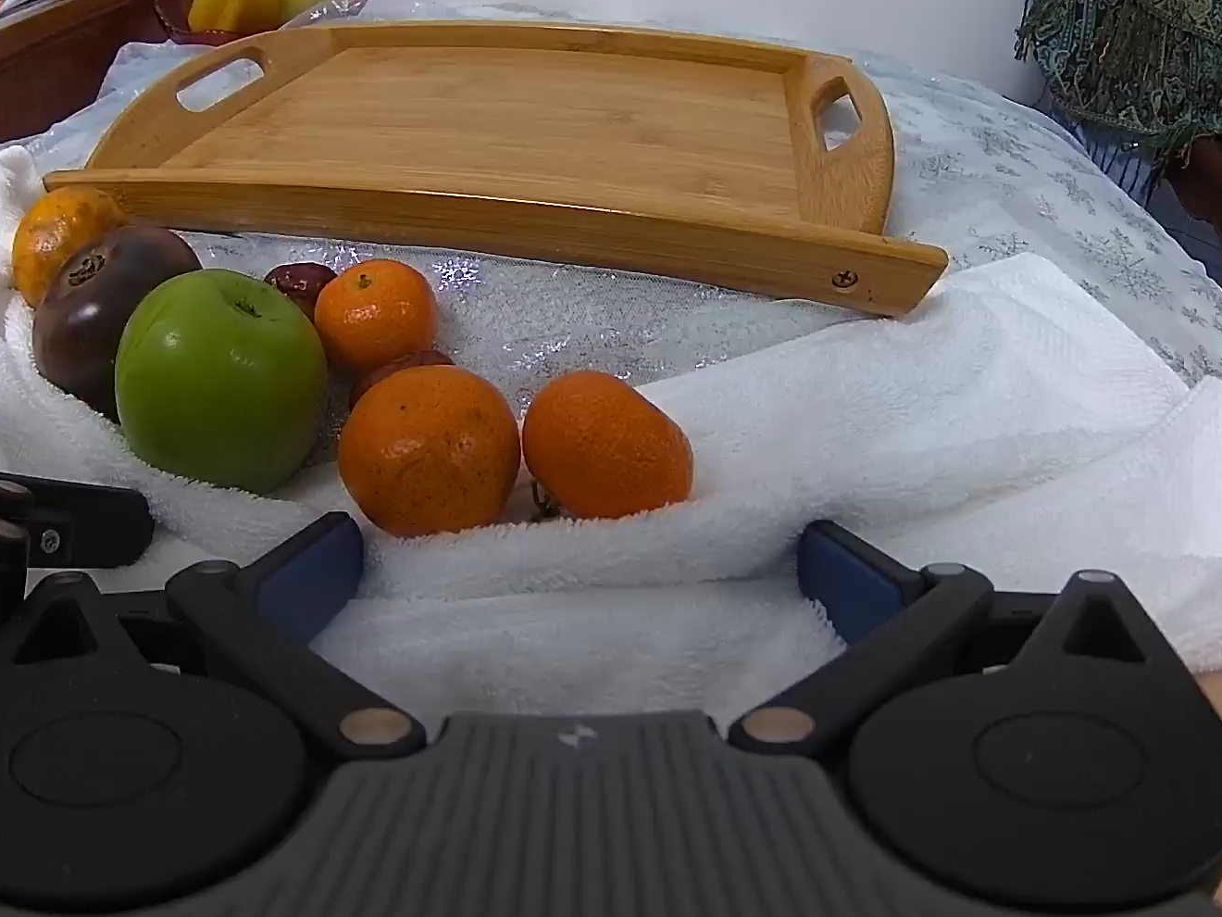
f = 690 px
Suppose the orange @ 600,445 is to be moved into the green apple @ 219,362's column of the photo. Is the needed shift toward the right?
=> no
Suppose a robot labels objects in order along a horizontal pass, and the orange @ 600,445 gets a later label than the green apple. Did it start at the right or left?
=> left
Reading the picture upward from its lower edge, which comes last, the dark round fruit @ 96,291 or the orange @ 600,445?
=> the dark round fruit
